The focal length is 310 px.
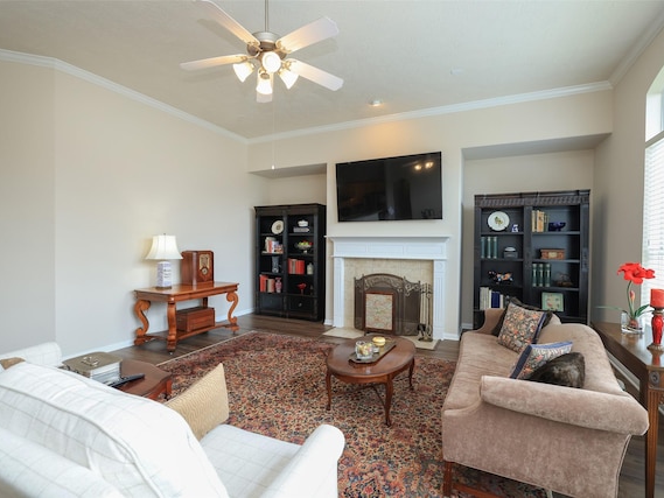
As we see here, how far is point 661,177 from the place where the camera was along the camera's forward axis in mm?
2416

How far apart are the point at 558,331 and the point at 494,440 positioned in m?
1.24

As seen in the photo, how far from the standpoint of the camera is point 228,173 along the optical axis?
17.1ft

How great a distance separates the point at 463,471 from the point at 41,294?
404cm

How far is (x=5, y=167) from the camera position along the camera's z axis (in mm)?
3101

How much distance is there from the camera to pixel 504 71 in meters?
3.13

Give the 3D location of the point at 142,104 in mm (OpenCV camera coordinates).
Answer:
(-2387, -1836, 4037)

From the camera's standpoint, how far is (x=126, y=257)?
3.91m

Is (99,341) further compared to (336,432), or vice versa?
(99,341)

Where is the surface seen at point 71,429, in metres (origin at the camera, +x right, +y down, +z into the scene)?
(-0.55, 0.38, 0.68)

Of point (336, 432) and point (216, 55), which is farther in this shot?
point (216, 55)

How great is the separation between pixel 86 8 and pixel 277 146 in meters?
2.92

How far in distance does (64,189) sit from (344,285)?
3.50 metres

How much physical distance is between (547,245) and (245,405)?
4.11 m

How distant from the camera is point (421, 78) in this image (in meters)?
3.33

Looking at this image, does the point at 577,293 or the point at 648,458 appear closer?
the point at 648,458

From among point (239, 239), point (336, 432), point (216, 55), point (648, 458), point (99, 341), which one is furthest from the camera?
point (239, 239)

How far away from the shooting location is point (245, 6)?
7.84 feet

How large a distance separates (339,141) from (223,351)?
131 inches

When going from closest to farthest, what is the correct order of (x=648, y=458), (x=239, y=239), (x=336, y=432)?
(x=336, y=432) < (x=648, y=458) < (x=239, y=239)

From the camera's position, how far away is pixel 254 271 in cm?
567

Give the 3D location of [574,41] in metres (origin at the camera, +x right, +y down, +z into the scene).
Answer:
(2.15, -1.83, 2.62)

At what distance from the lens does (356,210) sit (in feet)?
14.9
